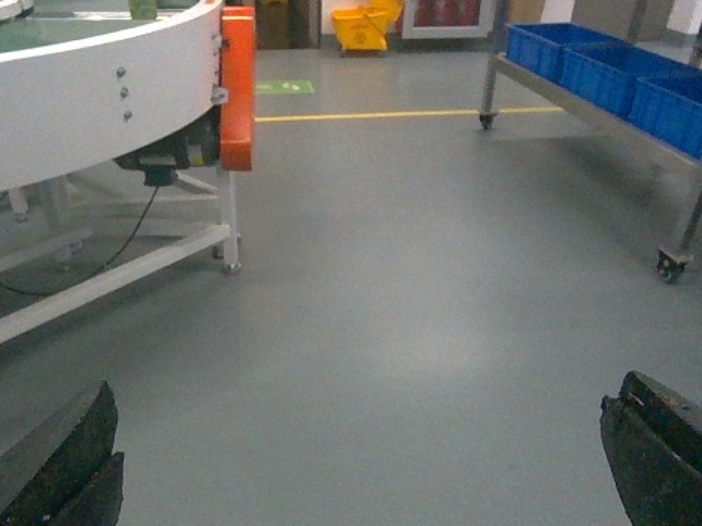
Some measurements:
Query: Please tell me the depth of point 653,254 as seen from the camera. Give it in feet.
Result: 7.2 feet
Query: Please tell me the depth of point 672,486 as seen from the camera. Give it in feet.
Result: 0.3 feet
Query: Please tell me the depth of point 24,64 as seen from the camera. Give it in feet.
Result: 3.4 feet
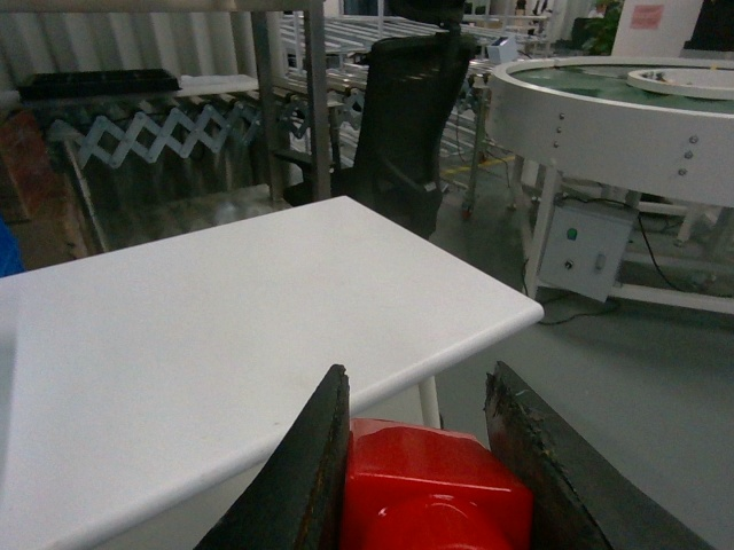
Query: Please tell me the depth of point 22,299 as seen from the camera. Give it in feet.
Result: 2.0 feet
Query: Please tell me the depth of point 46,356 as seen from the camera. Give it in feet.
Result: 1.7 feet
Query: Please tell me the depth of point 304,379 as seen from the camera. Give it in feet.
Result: 1.6 feet
